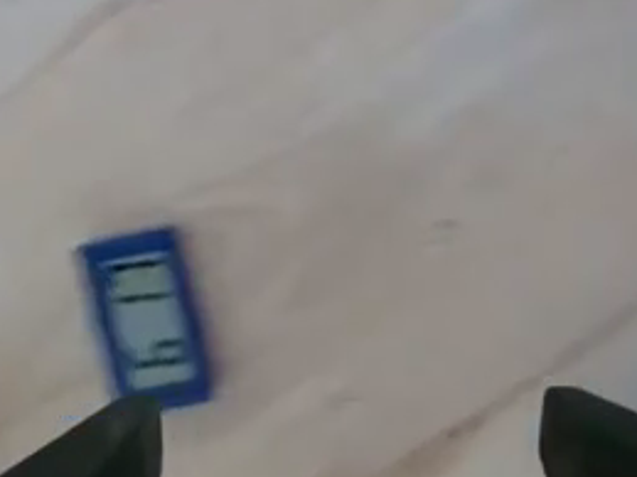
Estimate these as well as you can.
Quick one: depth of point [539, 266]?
28.3 cm

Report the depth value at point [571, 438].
9.8 cm

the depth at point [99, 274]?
26.4 cm

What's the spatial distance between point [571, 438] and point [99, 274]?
19.6 cm

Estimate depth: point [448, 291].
28.2 cm

